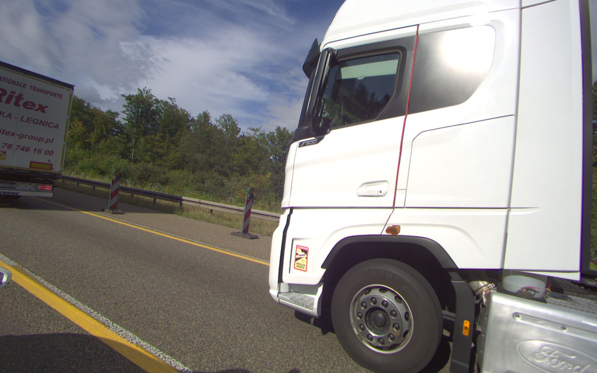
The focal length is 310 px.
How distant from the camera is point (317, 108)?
2.97m

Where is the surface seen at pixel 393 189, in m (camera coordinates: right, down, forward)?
(0.85, -0.05, 2.80)

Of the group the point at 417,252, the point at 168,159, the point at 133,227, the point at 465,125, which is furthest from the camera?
the point at 168,159

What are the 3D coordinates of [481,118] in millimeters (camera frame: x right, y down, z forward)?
(1457, -591, 2462)

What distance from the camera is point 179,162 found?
73.3 meters

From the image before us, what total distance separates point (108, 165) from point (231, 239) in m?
32.4

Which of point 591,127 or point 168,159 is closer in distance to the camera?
point 591,127

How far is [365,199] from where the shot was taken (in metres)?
2.92

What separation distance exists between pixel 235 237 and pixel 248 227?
65 centimetres

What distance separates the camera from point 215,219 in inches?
480

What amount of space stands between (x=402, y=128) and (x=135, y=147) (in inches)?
3500

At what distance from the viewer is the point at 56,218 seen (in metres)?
8.32

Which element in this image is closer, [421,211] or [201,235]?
[421,211]

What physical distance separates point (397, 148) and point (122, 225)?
28.0 ft

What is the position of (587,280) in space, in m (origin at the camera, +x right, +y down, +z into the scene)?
(1.93, 0.55, 2.06)

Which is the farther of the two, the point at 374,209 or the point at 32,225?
the point at 32,225

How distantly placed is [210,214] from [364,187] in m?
10.9

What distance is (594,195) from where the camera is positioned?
205 centimetres

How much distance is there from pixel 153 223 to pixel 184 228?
110 centimetres

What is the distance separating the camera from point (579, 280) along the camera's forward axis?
6.85ft

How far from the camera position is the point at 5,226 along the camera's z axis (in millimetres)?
6712

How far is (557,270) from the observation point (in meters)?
2.14

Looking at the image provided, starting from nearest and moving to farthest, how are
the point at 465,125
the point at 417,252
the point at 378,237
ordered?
the point at 465,125
the point at 378,237
the point at 417,252
